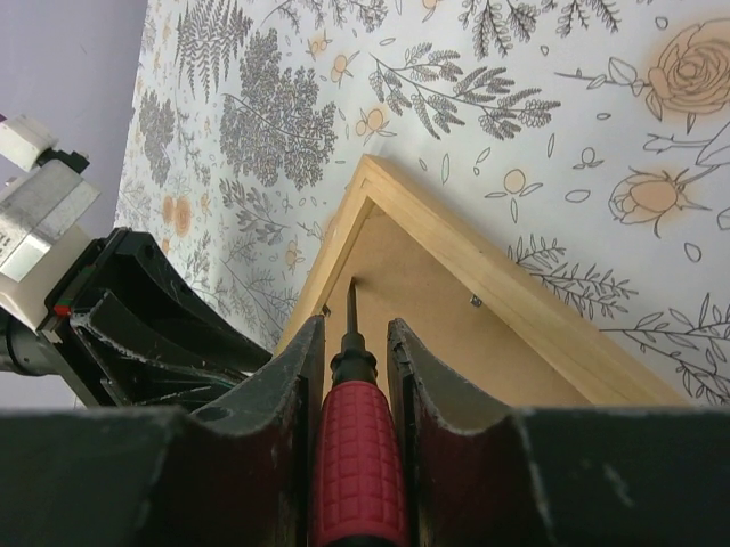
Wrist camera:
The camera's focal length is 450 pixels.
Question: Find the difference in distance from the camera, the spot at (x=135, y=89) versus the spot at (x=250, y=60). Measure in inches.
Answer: 8.2 inches

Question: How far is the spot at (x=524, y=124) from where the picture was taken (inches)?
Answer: 6.7 inches

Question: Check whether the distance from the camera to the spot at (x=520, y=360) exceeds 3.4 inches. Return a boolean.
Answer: true

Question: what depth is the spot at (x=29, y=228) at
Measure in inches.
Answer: 6.9 inches

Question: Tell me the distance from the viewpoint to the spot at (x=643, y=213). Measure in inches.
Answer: 5.6 inches

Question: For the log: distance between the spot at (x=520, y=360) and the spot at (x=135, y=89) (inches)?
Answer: 22.0 inches

